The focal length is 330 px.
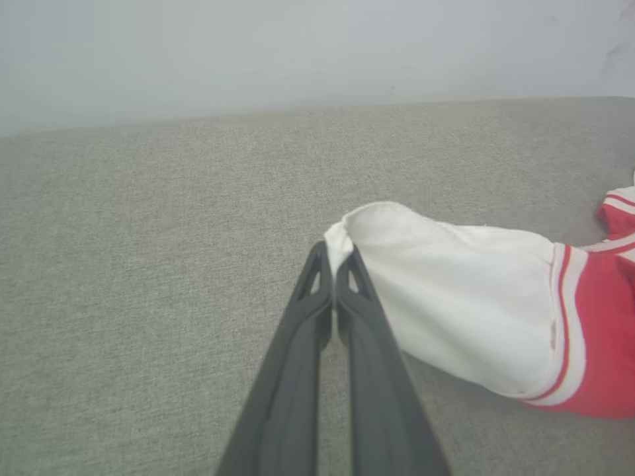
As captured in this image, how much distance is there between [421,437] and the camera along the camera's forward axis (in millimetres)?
53

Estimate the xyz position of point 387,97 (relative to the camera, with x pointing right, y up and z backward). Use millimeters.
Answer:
(124, 249, -555)

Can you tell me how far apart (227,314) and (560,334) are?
0.178 meters

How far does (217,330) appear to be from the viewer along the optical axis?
0.646 ft

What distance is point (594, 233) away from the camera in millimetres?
249

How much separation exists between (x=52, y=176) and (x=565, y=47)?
80.3cm

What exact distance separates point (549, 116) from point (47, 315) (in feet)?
1.780

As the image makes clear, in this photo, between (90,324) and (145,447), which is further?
(90,324)

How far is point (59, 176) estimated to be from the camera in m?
0.287

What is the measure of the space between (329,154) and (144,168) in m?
0.165

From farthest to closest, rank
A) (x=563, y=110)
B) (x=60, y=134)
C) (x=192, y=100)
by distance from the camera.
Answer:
(x=192, y=100)
(x=563, y=110)
(x=60, y=134)

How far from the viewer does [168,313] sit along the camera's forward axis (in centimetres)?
20.3

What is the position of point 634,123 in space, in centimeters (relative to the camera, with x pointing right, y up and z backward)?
(43.9, 15.8, -39.2)

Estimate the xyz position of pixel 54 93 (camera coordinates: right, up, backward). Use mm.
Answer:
(-365, 200, -456)

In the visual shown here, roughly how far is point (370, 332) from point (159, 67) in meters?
0.522

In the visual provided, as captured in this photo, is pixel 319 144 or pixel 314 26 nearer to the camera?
pixel 319 144

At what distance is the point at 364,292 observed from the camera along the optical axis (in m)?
0.082

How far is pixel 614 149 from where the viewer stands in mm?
339

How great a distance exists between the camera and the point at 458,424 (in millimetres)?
168

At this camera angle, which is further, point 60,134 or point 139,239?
point 60,134

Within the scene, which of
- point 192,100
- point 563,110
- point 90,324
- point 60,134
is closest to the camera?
point 90,324

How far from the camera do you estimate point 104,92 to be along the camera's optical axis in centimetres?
47.0

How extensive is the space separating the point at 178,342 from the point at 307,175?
16.5cm
